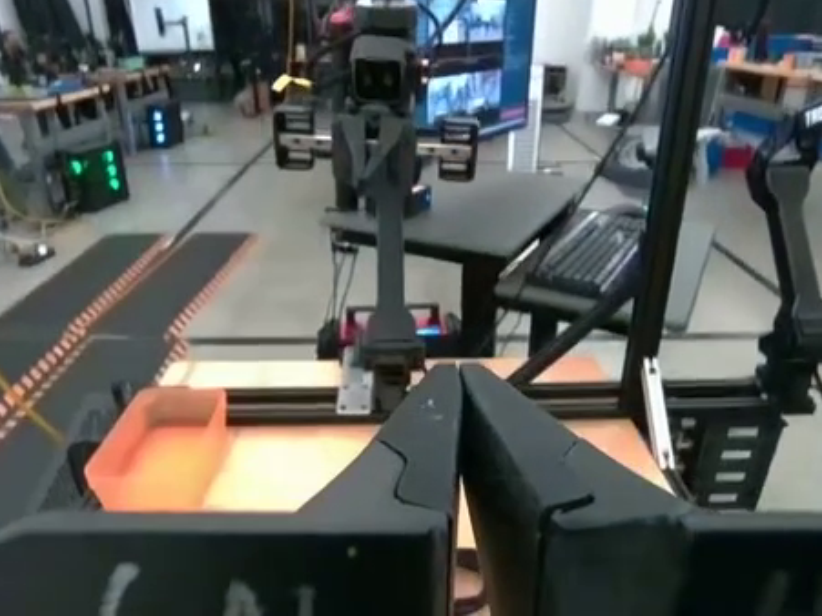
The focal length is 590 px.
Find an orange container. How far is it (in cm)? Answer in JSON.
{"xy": [155, 462], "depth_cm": 78.6}
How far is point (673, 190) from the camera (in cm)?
74.5
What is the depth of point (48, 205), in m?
4.346
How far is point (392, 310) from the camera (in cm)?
84.2
